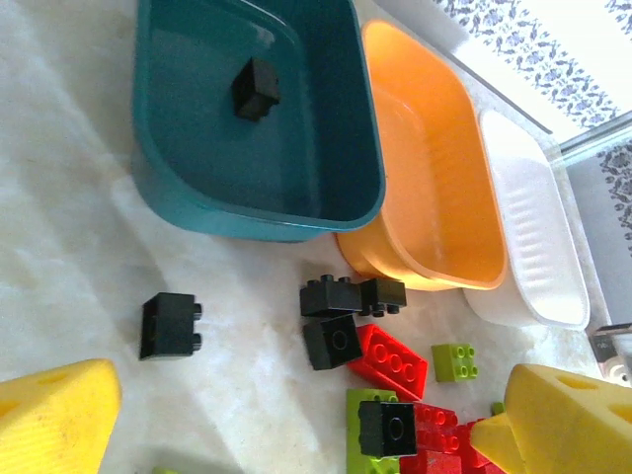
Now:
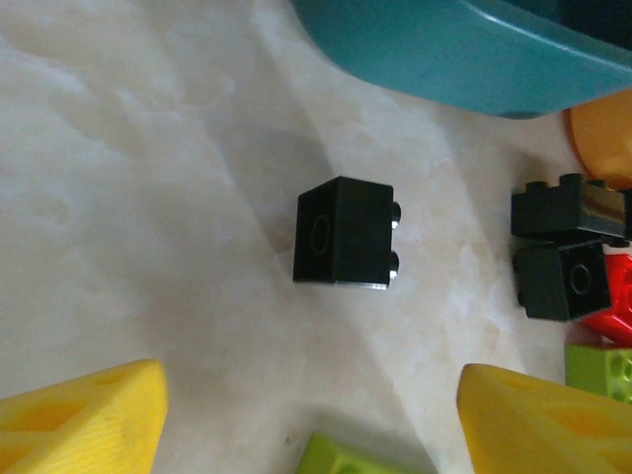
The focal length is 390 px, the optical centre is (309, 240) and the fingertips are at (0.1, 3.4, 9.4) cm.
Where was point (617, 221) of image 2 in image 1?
[355, 301]
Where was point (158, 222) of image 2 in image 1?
[41, 330]
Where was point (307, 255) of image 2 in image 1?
[146, 342]
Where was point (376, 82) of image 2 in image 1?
[195, 230]
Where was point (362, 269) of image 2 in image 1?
[175, 346]
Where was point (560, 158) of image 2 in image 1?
[335, 262]
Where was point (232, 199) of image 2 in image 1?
[96, 311]
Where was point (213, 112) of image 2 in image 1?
[84, 256]
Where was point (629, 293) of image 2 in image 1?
[376, 350]
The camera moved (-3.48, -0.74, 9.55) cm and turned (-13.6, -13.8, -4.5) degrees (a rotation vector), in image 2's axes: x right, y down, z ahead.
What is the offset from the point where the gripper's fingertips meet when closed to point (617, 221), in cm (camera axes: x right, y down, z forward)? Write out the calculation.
Match in image 1: (355, 301)
Lens distortion: small
With the camera's turn undone = (355, 301) rotated by (13.6, 13.8, 4.5) degrees = (453, 216)
Parallax in x = 453 − 617 = -164 px
Pixels from centre = 453 − 309 = 144 px
Depth = (focal length × move right − pixels from centre × move ahead) ÷ parallax = (390 × (-3.48) − 144 × 9.55) ÷ (-164) = (-1357.2 − 1375.2) ÷ (-164) = -2732.4 ÷ (-164) = 16.7 cm
Right of the camera ≈ 13.4 cm
Down from the camera ≈ -0.8 cm
From the fingertips = (right, down, depth) − fingertips = (13.4, -0.8, 16.7) − (0.1, 3.4, 9.4) = (13.3, -4.2, 7.3) cm
If I closed now, would that point be between the fingertips? no
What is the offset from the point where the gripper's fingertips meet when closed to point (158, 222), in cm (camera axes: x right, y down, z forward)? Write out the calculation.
Match in image 1: (41, 330)
Lens distortion: small
With the camera's turn undone = (41, 330) rotated by (13.6, 13.8, 4.5) degrees = (163, 216)
Parallax in y = 216 − 222 = -6 px, too small to triangulate
Estimated depth ≈ 12.1 cm
Right of the camera = (x − centre x) × depth ÷ focal length = (158 − 309) × 12.1 ÷ 390 = -4.7 cm
Down from the camera = (y − centre y) × depth ÷ focal length = (222 − 240) × 12.1 ÷ 390 = -0.6 cm
From the fingertips = (right, down, depth) − fingertips = (-4.7, -0.6, 12.1) − (0.1, 3.4, 9.4) = (-4.8, -4.0, 2.7) cm
If I closed now, would that point be between the fingertips? no
